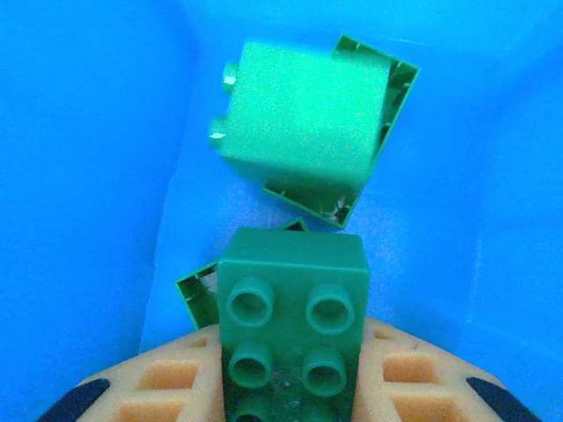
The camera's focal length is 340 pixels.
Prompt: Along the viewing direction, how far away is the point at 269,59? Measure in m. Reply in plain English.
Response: Measured from the camera, the point at 269,59 is 0.078 m away.

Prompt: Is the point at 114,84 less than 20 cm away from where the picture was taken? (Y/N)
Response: Y

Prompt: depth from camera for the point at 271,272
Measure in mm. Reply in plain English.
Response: Relative to the camera, the point at 271,272 sits at a depth of 68 mm.

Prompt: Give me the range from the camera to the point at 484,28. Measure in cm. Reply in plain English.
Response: Measured from the camera, the point at 484,28 is 12.4 cm away.

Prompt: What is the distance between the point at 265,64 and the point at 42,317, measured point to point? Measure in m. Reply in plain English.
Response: The direct distance between the point at 265,64 and the point at 42,317 works out to 0.079 m.

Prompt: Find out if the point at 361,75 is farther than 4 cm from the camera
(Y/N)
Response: Y

